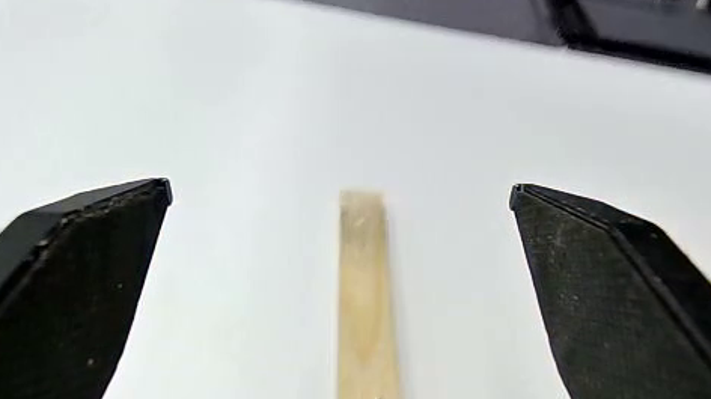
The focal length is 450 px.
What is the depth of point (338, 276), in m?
0.23
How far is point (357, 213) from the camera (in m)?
0.26
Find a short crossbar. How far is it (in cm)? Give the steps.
Pixel: (366, 327)
Endpoints: (337, 331), (394, 328)
Apparent span = √((394 - 337)² + (331 - 328)²) = 57 px
Real span ≈ 2.6 cm
Depth = focal length · real span / apparent span = 450 · 2.6 / 57 = 20.5 cm
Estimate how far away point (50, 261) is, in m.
0.06
